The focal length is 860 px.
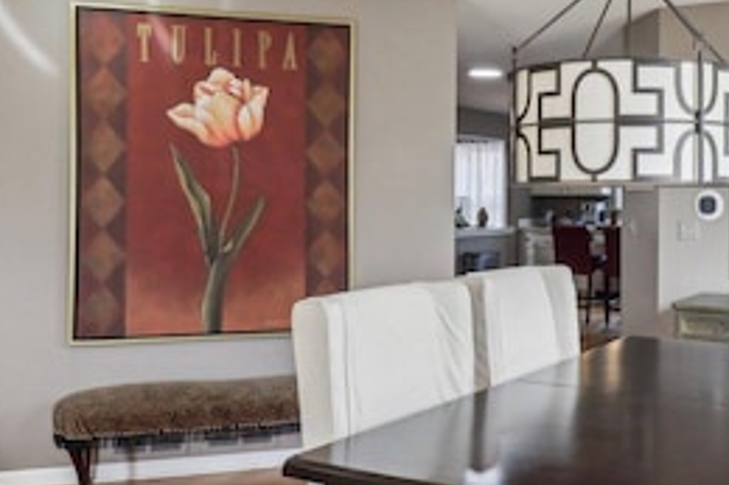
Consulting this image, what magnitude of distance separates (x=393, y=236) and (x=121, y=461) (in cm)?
165

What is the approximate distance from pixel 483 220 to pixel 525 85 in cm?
725

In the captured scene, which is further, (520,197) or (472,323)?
(520,197)

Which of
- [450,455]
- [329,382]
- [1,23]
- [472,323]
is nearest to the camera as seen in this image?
[450,455]

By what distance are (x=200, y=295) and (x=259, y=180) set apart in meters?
0.62

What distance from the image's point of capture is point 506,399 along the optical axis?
7.50ft

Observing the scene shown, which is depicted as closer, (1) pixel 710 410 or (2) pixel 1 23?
(1) pixel 710 410

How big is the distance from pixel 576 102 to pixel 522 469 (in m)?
0.83

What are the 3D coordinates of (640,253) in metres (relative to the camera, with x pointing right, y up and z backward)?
(1.57, -0.07, -4.70)

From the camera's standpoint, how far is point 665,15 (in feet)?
14.4

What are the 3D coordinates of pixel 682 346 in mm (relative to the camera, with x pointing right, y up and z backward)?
(1140, -377, -2932)

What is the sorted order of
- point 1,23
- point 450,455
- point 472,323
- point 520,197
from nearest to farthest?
point 450,455 → point 472,323 → point 1,23 → point 520,197

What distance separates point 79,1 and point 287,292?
164 centimetres

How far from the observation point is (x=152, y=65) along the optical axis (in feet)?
14.3

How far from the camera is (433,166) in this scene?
4.45 meters

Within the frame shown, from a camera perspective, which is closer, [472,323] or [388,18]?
[472,323]

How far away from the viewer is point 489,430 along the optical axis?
6.59 feet

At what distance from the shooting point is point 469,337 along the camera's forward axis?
105 inches

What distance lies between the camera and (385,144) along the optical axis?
4.44 metres

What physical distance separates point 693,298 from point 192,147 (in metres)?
2.58

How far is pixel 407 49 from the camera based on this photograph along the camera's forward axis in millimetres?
4418

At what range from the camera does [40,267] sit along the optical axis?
4.38m

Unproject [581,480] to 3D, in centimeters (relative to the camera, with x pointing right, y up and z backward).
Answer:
(42, -46, -161)
